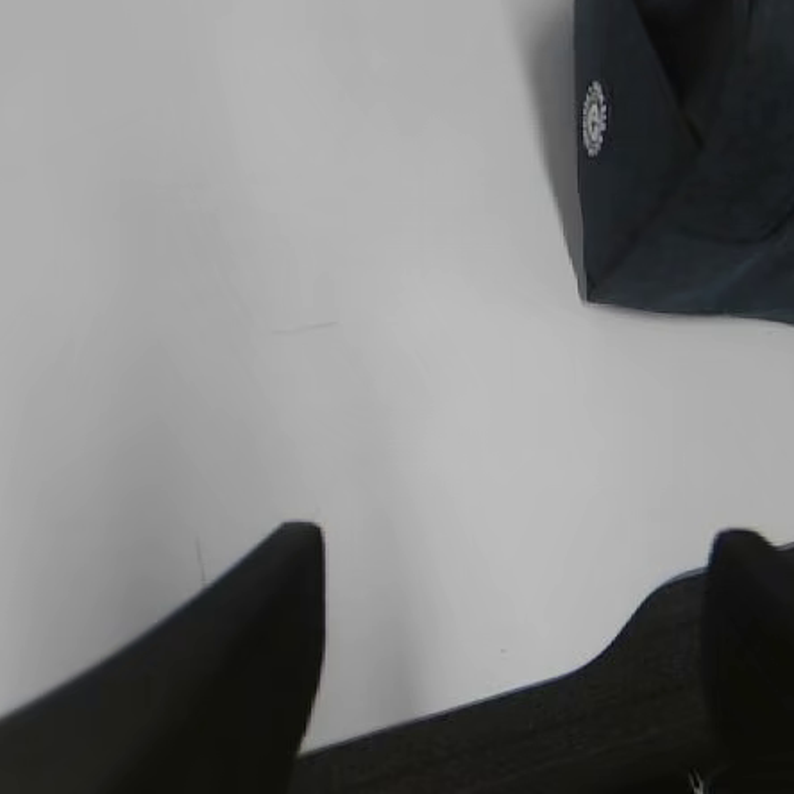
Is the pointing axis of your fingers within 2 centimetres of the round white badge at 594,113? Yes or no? no
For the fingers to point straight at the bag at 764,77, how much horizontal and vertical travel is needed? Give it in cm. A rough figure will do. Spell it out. nine centimetres to the right, five centimetres up
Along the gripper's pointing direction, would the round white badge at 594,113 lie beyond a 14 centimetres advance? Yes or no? yes
